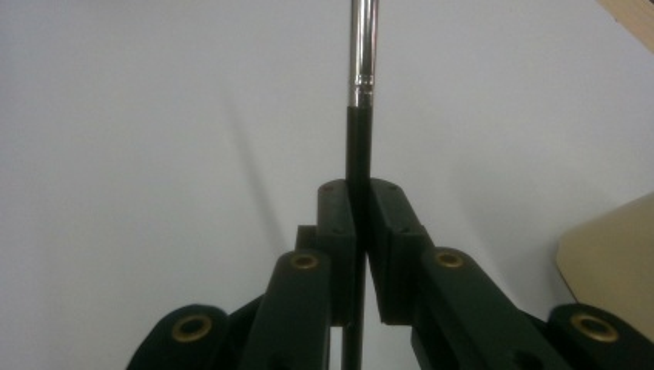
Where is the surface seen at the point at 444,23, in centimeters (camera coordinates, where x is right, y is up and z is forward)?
(9.7, 13.1, 27.2)

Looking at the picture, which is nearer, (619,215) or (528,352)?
(528,352)

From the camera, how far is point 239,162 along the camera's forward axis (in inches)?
8.16

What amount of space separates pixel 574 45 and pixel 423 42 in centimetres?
12.8

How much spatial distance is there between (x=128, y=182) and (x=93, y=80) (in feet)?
0.28

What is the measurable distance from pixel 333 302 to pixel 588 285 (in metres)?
0.17

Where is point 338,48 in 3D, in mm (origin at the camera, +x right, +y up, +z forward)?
(9, 103, 252)

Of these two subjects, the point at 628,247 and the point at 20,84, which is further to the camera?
the point at 20,84

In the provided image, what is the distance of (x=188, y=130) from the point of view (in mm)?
214

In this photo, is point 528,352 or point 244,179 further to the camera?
point 244,179

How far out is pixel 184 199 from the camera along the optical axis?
0.639ft

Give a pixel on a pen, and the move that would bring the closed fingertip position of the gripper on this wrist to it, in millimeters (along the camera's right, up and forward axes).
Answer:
(363, 70), offset (1, 36, -25)

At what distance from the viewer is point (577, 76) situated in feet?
0.85

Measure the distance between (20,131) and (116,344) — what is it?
0.15 m

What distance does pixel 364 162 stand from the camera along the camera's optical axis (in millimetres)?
94

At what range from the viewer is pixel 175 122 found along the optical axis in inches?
8.49

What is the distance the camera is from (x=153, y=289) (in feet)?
0.57

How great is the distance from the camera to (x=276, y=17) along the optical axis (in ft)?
0.85
